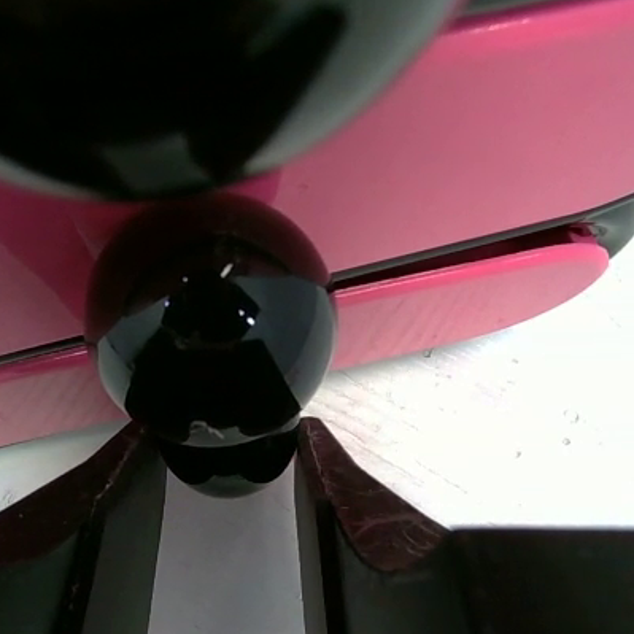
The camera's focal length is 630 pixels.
The estimated width of the black knob located at 210,334 is 3 cm.
Looking through the camera, the glossy knob located at 112,85 is about 5 cm away.
The Euclidean distance from the glossy knob located at 112,85 to the black knob located at 210,334 measures 3 cm.
The depth of the black knob located at 210,334 is 7 cm.
